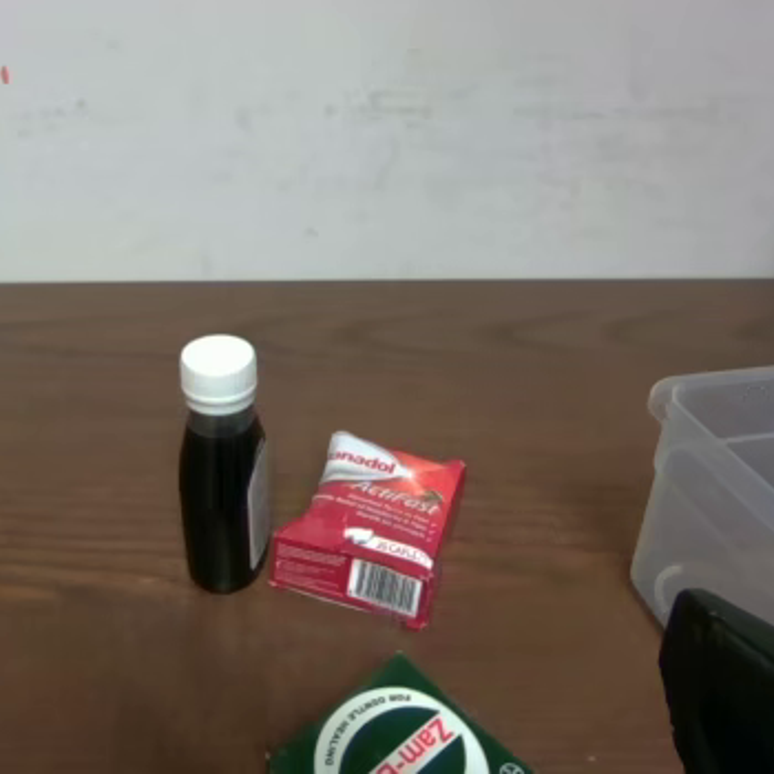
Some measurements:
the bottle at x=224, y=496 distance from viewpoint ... 29.3 centimeters
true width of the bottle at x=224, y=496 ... 3.6 centimeters
